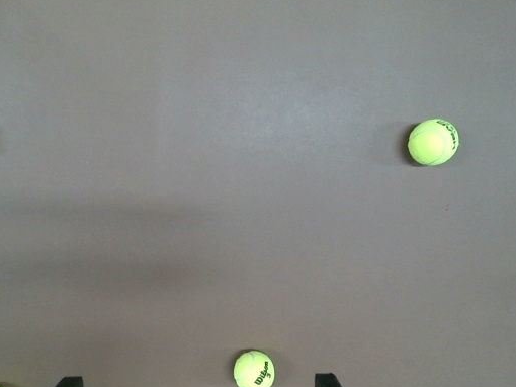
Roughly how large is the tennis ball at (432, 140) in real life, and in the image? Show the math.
Actual size: about 6.5 cm
Edges: (417, 125), (449, 158)
Size in pixels = sqrt((449 - 417)^2 + (158 - 125)^2) = 46 px
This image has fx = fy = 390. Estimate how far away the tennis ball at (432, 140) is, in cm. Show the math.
Depth = focal length * actual size / size in pixels = 390 * 6.5 / 46 = 55.1 cm
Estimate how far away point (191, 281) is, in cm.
64.9
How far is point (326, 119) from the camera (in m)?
0.593
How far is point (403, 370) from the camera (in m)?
0.690
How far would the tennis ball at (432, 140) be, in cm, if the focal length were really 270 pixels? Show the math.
Depth = focal length * actual size / size in pixels = 270 * 6.5 / 46 = 38.2 cm
